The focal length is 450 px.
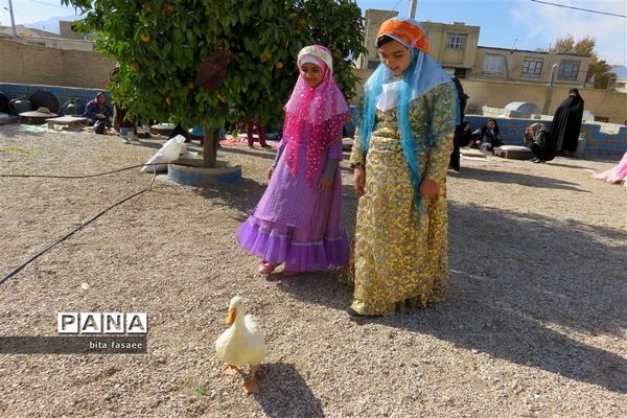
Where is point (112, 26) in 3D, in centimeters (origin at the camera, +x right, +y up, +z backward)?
(-189, 171, -422)

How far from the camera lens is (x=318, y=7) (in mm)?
4633

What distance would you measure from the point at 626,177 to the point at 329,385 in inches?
319

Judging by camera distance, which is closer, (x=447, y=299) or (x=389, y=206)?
(x=389, y=206)

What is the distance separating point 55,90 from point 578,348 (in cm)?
1195

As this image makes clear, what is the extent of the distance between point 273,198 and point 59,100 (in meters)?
9.92

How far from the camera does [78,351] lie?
2211 millimetres

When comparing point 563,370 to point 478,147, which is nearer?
point 563,370

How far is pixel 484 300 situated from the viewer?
119 inches

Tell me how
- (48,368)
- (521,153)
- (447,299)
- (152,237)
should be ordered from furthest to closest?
(521,153) → (152,237) → (447,299) → (48,368)

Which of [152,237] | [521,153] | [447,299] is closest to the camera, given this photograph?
[447,299]

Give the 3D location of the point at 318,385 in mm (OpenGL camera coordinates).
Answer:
(22, -816, -2080)

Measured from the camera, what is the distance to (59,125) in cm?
922

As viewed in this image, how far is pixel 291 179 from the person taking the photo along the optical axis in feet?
9.55

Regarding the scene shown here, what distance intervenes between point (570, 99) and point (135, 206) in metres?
10.3

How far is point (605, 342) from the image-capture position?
261 cm

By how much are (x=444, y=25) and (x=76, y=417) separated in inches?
1548

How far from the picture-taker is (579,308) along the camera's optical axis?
3.02 metres

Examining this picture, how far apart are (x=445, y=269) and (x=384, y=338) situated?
26.1 inches

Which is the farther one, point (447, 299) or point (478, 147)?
point (478, 147)

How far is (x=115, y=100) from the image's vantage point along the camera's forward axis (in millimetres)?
5152

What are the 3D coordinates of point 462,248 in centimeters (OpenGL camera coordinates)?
(136, -36, -409)

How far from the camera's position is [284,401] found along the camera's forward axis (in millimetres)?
1963
